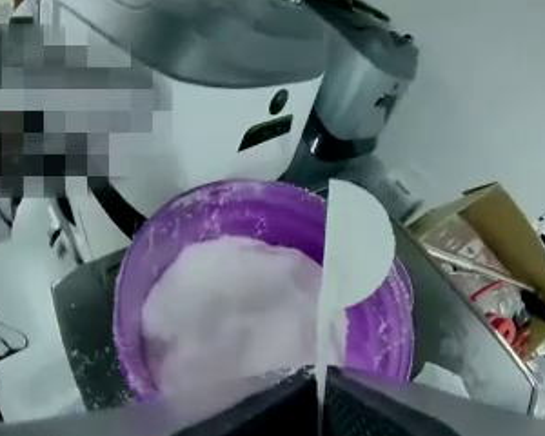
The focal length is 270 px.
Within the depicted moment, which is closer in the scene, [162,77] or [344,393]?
[344,393]

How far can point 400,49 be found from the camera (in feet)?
2.596

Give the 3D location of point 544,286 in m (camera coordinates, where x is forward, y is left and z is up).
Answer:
(0.611, -0.877, -0.215)

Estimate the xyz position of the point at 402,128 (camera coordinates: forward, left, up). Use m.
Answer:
(1.249, -0.639, 0.466)

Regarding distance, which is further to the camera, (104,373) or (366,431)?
(104,373)

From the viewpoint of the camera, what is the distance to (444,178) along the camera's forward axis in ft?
3.935

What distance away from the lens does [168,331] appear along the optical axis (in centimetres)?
15.8

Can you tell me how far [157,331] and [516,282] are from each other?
975 millimetres

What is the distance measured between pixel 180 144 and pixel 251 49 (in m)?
0.172

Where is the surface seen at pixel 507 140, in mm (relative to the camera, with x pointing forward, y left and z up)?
(918, -1014, 365)

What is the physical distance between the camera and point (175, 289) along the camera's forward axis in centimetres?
17.3

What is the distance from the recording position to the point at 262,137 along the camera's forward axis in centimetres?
52.3

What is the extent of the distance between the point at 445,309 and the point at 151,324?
43.6 cm

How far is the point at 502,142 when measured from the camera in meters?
0.937

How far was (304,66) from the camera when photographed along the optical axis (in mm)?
474

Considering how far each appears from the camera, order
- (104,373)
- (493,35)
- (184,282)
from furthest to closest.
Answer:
(493,35) > (104,373) > (184,282)

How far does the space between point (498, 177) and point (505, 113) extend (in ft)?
0.975

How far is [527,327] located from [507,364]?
49.8 centimetres

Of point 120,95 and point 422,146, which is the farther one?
point 422,146

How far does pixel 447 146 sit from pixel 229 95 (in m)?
1.161

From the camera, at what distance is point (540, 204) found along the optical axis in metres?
0.902

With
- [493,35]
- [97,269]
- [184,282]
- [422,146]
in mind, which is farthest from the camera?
[422,146]

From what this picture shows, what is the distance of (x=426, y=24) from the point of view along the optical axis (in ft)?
3.131
